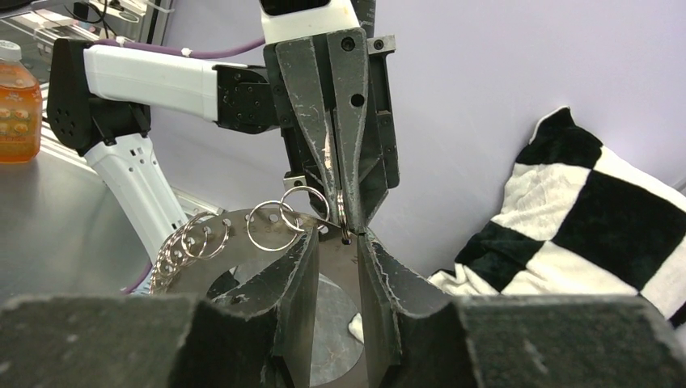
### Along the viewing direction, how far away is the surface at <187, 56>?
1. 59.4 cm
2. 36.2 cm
2

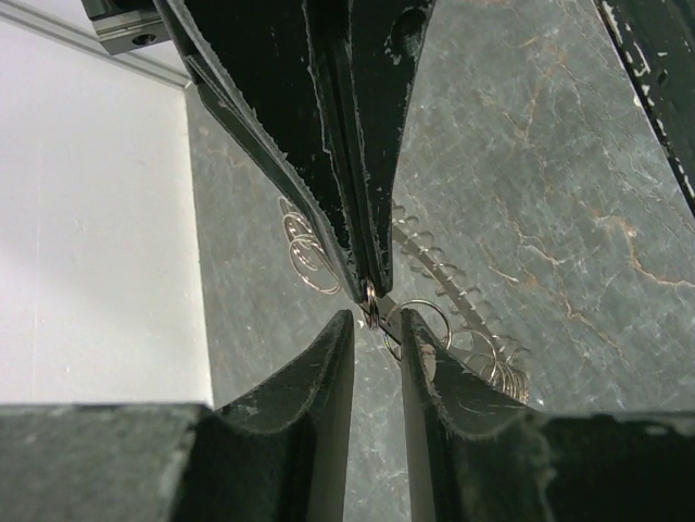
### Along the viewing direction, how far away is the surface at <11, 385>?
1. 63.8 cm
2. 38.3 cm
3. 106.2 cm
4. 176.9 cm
1

